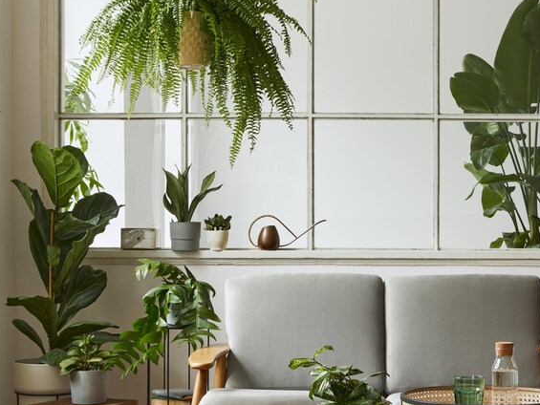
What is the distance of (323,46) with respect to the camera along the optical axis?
15.1 ft

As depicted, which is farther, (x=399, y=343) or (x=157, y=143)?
(x=157, y=143)

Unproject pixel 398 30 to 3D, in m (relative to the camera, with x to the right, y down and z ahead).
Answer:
(0.61, -0.82, 4.61)

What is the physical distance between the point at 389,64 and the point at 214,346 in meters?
1.71

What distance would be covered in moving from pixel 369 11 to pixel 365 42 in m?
0.15

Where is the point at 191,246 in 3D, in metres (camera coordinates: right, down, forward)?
(-0.36, 0.21, 4.49)

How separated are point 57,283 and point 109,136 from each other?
83 cm

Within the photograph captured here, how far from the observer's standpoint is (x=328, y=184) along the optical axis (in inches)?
180

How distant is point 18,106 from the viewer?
15.1ft

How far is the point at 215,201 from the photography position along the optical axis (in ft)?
15.1

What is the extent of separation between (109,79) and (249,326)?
1616mm

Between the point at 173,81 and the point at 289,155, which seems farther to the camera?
the point at 289,155

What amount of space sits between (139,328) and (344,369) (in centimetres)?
155

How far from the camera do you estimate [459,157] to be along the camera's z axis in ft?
14.9

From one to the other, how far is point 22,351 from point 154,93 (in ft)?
4.46

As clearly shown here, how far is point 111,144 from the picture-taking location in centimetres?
465

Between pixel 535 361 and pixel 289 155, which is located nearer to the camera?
pixel 535 361

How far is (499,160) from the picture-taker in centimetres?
454

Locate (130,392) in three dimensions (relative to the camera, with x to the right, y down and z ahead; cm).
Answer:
(-65, 89, 454)

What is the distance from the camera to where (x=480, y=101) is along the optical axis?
14.9 feet

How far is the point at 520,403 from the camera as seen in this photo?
2.80m
